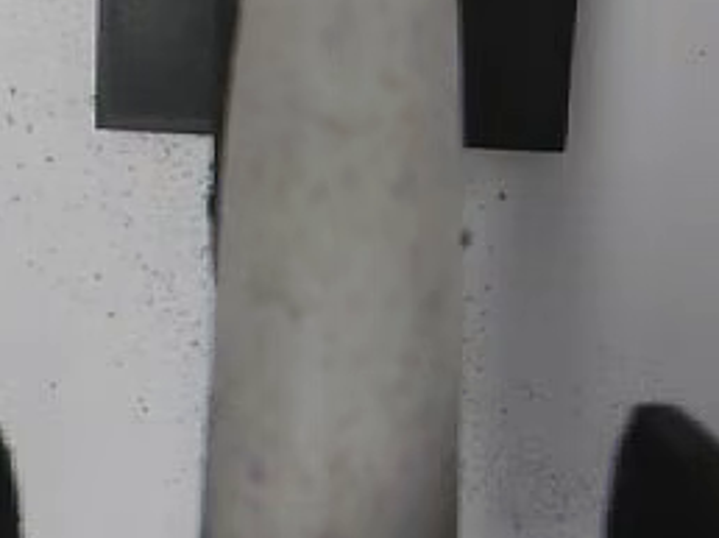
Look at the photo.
Q: Can you measure the spot at (684, 124) to the spot at pixel (330, 321)? Use a full sentence.
A: As the crow flies, the spot at (684, 124) to the spot at pixel (330, 321) is 15.5 cm.
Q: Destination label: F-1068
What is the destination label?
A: F-1068
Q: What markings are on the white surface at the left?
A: It is scattered with small dark specks.
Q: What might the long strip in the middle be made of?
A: Possibly wood, but it's too blurry to be sure
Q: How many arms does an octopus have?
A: Eight
Q: Does the spot at (600, 313) sit beyond the 14 cm mark from the camera? Write 1 for yes and 0 for no.
A: 1
Q: Length of the straight line joining the spot at (254, 405) and the spot at (600, 313)? Use a full sentence.
A: The spot at (254, 405) and the spot at (600, 313) are 15.5 cm apart.
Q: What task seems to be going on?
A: Unclear; perhaps handling the long pale strip
Q: At what distance from the camera does the spot at pixel (330, 321) appear? Use a full sentence.
A: Along the camera's viewing axis, the spot at pixel (330, 321) is 8.8 cm out.
